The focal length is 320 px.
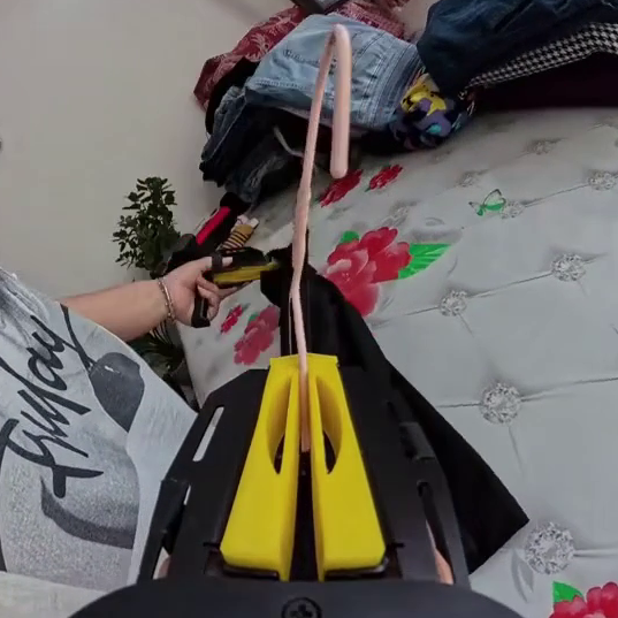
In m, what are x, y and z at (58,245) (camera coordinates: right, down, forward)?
(-1.390, -0.416, 1.489)

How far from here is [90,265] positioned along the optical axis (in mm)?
1602

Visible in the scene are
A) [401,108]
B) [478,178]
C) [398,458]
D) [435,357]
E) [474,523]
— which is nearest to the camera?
[398,458]

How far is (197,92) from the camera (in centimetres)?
163.0

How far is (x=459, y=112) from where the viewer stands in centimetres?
50.5

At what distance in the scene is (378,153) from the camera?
0.723 meters

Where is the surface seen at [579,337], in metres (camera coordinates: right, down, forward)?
(0.219, 0.013, 0.210)

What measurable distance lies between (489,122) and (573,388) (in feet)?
1.656

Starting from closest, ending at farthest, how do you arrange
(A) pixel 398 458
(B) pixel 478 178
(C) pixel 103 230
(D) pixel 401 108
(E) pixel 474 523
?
(A) pixel 398 458
(E) pixel 474 523
(B) pixel 478 178
(D) pixel 401 108
(C) pixel 103 230

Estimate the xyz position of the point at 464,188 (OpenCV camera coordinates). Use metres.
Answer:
(0.225, -0.182, 0.435)

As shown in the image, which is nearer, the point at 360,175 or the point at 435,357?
the point at 435,357

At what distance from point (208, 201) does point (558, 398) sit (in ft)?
6.402

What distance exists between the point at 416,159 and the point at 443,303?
388mm

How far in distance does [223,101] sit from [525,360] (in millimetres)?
1101

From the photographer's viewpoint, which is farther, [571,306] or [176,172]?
[176,172]

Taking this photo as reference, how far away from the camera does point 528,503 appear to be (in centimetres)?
16.5

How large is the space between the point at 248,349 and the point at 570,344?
0.516 m

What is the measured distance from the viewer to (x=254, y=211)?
1244 mm

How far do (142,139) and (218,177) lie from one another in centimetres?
85.8

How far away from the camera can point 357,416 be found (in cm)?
8.7

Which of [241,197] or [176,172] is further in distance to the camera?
[176,172]

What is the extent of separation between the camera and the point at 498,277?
0.304 m

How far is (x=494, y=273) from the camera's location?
311 millimetres
